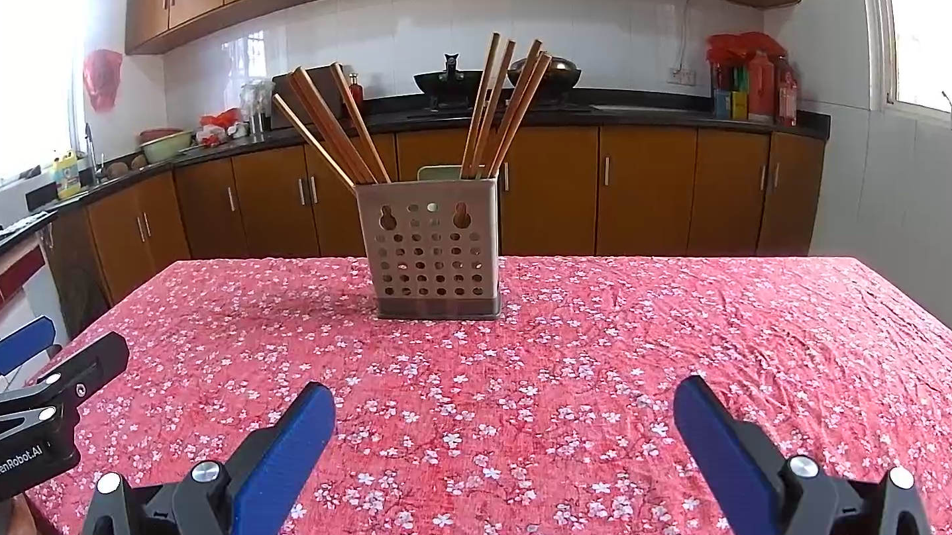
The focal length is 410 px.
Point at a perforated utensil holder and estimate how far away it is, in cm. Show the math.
Pixel: (430, 237)
Edge pixels: (367, 253), (497, 248)
Span in the image = √((497 - 367)² + (253 - 248)²) = 130 px
True span ≈ 12.8 cm
Depth = focal length × true span / span in the image = 410 × 12.8 / 130 = 40.4 cm
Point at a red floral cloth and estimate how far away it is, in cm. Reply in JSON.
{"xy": [507, 518], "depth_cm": 20.4}
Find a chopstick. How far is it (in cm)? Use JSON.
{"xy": [353, 186], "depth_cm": 35.4}
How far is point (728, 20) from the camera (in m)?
1.718
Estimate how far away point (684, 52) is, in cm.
180.7
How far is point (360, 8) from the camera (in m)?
1.689
